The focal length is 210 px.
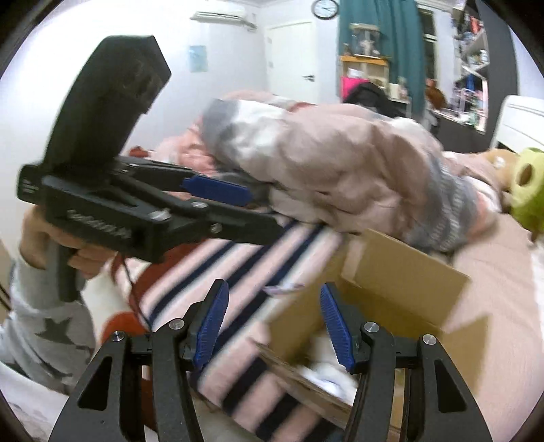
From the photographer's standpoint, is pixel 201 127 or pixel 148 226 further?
pixel 201 127

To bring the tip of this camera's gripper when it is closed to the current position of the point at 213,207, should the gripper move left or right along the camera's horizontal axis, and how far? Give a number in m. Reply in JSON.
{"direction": "left", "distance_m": 0.031}

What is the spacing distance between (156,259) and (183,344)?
1.46 inches

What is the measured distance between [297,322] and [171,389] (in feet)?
0.56

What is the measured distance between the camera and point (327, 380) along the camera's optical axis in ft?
0.59

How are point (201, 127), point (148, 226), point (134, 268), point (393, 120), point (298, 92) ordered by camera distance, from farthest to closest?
point (298, 92) > point (201, 127) > point (393, 120) > point (134, 268) > point (148, 226)

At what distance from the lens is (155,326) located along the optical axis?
317 mm

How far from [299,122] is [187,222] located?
0.44 metres

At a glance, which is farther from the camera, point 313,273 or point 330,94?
point 330,94

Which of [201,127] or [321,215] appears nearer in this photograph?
[321,215]

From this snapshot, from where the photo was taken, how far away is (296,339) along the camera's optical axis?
22.4 centimetres

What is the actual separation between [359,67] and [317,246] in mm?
2725

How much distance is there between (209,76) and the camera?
215.4 centimetres

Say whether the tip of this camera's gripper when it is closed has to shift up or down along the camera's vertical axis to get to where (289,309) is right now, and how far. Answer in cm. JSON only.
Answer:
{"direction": "down", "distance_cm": 3.1}

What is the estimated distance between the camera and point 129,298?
377 millimetres

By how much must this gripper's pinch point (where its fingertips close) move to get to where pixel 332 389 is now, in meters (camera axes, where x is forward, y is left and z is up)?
(0.038, -0.063, -0.129)

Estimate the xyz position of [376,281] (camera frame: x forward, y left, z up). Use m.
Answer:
(0.223, -0.126, -0.059)

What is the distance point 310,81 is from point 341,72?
0.63 m

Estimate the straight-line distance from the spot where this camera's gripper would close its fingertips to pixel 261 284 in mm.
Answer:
260

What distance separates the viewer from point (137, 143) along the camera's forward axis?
1.88m

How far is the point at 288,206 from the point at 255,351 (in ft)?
1.19

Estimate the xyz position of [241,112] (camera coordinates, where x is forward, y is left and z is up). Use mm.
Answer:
(532, 86, 346)

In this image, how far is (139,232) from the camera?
73mm

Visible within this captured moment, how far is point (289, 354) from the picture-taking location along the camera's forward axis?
23.4cm

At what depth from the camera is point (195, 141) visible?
67.0 centimetres

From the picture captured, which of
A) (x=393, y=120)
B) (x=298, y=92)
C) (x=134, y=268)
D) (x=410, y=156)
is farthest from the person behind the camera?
(x=298, y=92)

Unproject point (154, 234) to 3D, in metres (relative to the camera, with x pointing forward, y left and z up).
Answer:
(0.073, 0.046, -0.001)
